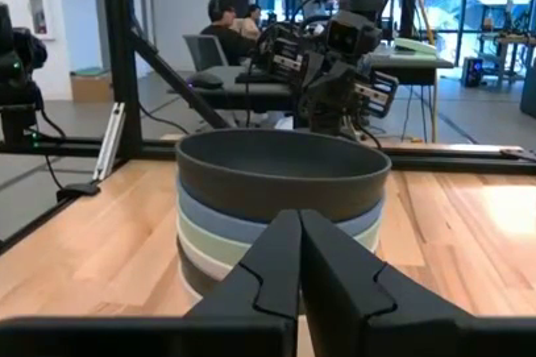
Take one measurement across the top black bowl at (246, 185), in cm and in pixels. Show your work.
True size ≈ 13.5 cm
Opposite edges: (179, 175), (386, 175)
Size in the image = 386 − 179 = 207 px
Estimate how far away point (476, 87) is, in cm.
555.8
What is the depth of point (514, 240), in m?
0.505
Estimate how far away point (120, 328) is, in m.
0.035
